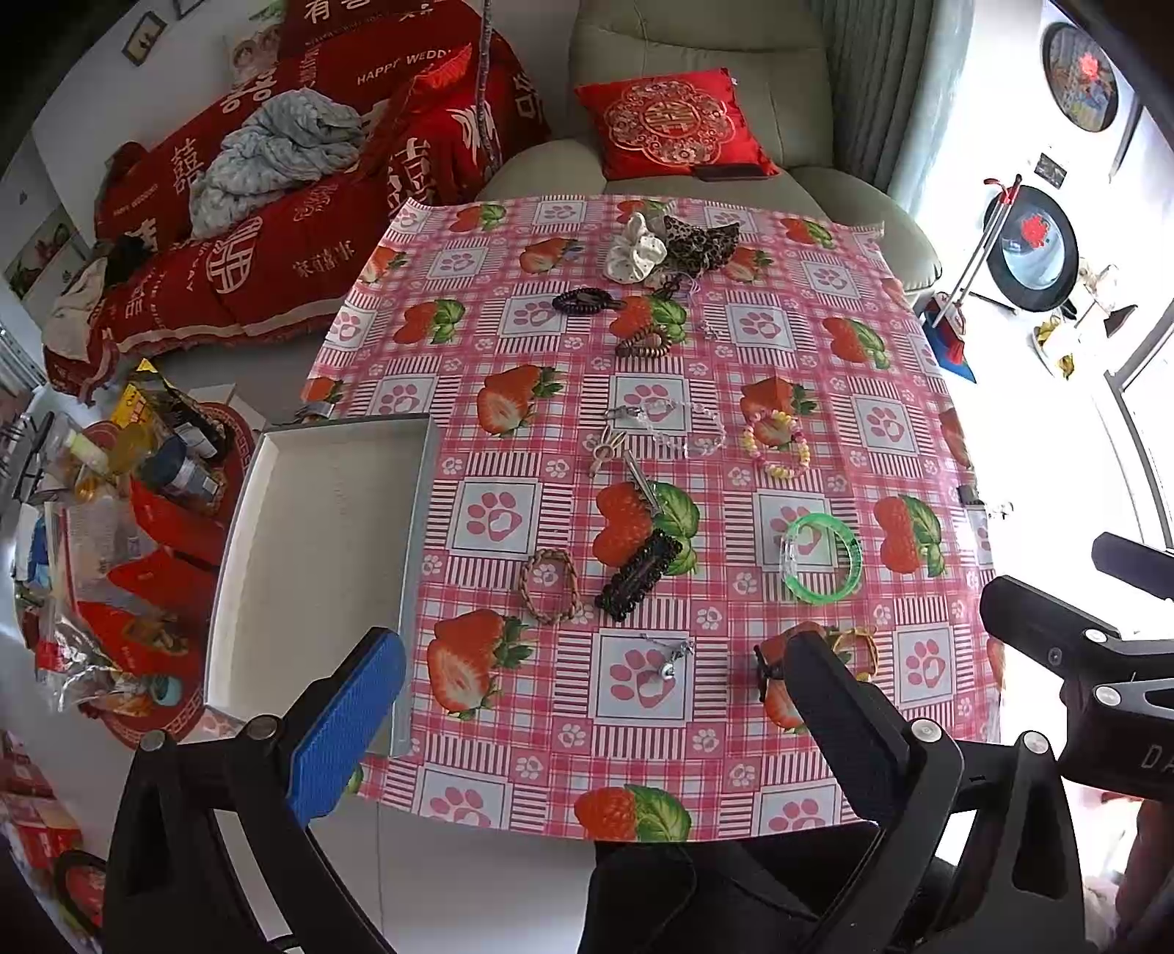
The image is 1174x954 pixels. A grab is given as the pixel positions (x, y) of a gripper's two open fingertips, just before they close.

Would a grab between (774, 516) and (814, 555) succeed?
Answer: Yes

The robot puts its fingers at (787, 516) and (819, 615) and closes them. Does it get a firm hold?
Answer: Yes

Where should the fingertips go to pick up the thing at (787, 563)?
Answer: [[784, 514], [846, 599]]

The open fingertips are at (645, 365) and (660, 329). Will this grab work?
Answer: Yes

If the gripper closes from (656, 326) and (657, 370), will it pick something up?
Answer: Yes

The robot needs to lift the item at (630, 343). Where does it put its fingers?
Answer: [[612, 343], [674, 354]]

